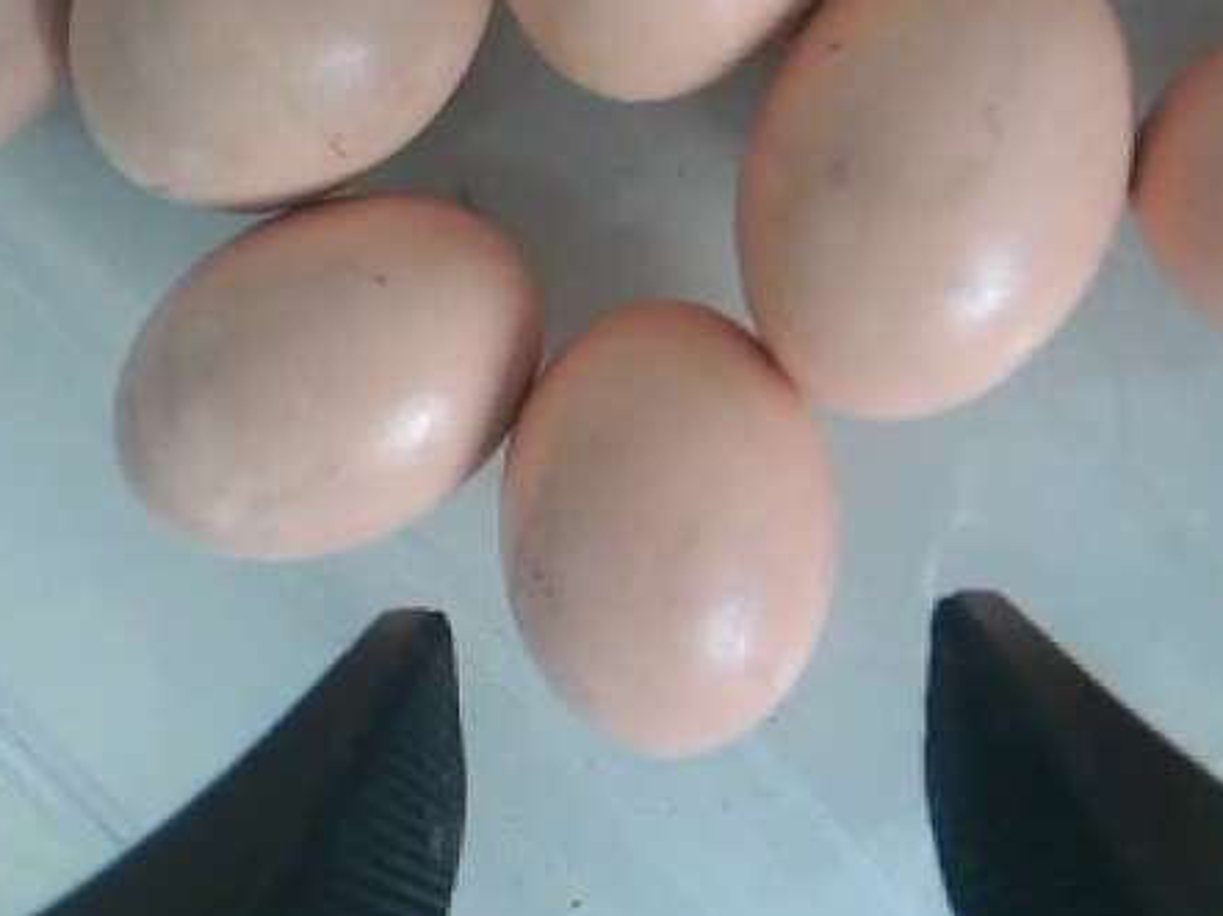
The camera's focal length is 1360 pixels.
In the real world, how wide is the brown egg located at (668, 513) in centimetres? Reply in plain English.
Looks like 4.1 centimeters.
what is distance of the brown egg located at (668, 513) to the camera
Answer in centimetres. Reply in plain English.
I'd estimate 15.9 centimeters.
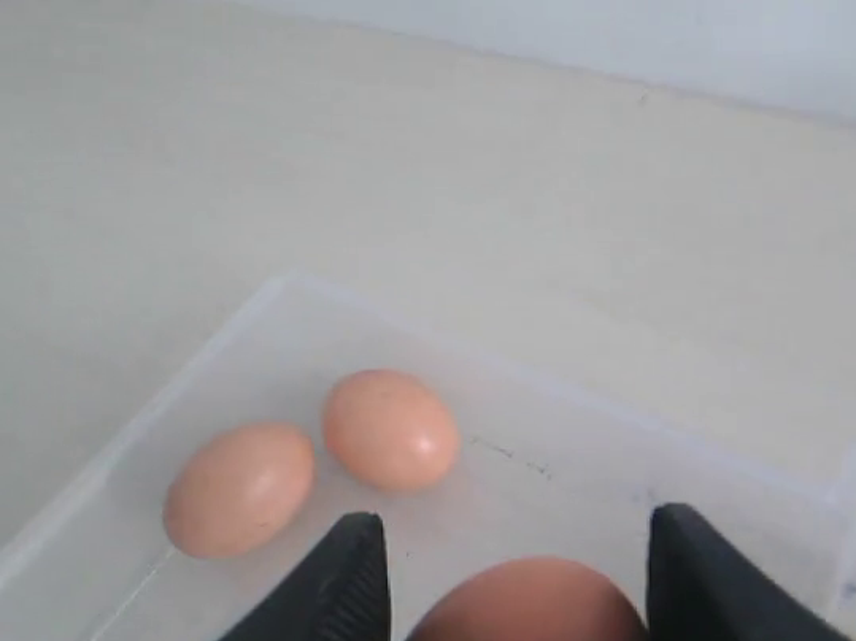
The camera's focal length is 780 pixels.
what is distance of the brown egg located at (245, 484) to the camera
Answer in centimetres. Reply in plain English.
I'd estimate 27.9 centimeters.
